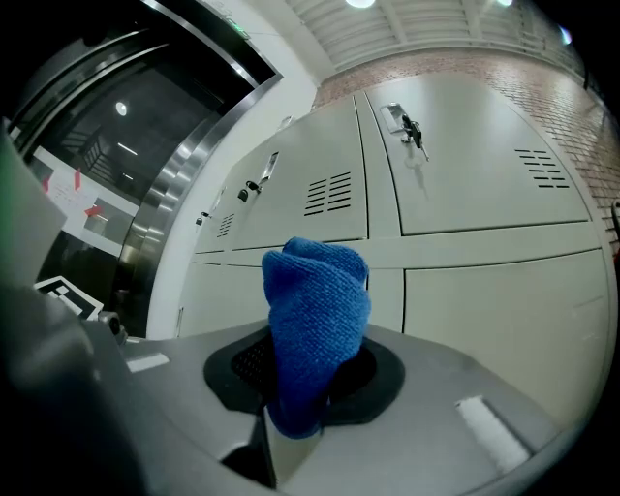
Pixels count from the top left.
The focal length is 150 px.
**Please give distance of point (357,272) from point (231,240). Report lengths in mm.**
304 mm

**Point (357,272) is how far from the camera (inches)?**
2.6 in

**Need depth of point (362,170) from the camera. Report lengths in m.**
0.171 m

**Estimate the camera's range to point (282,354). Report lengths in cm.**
5.5 cm

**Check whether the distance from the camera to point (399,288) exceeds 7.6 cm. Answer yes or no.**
Yes

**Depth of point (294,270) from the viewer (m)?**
0.064 m

